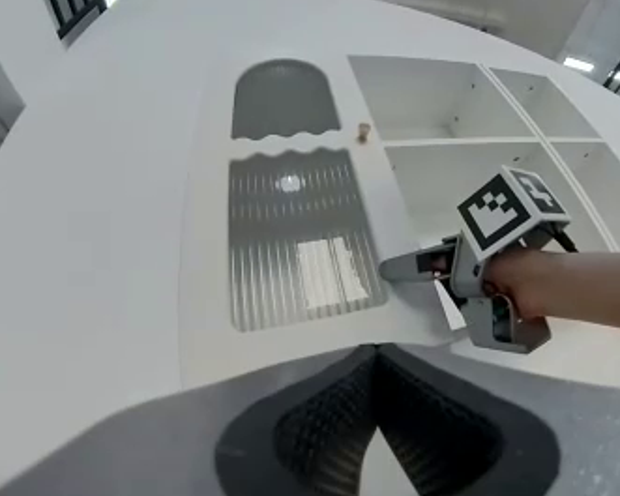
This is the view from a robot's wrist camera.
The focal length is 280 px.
front-most of the door near [295, 246], the point at [589, 195]: The door near [295, 246].
front-most of the point at [190, 60], the point at [461, 8]: The point at [190, 60].
front-most of the point at [564, 176], the point at [504, 70]: The point at [564, 176].
front-most of the point at [147, 19], the point at [549, 335]: The point at [549, 335].
Distance (the door near [295, 246], the point at [147, 19]): 184.2cm.
line length the point at [190, 60] to the point at [504, 70]: 116.9cm.
Distance (the point at [461, 8], the point at [564, 176]): 579.0cm.
range the point at [589, 195] to the point at [549, 335]: 68.8cm.
